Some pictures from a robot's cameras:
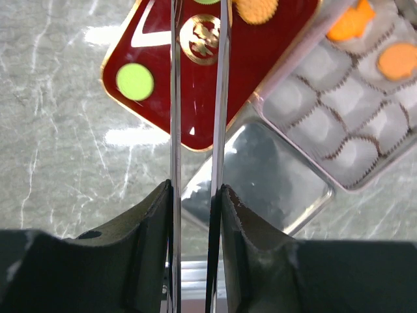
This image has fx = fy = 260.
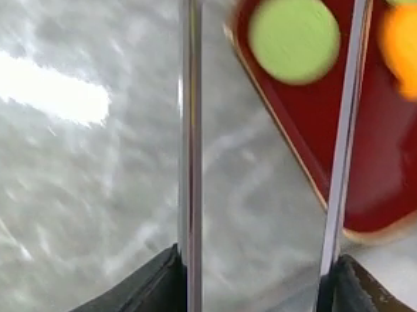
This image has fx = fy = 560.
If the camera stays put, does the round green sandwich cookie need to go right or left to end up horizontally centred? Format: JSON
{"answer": "left"}

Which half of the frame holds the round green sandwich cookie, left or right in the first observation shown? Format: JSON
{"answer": "left"}

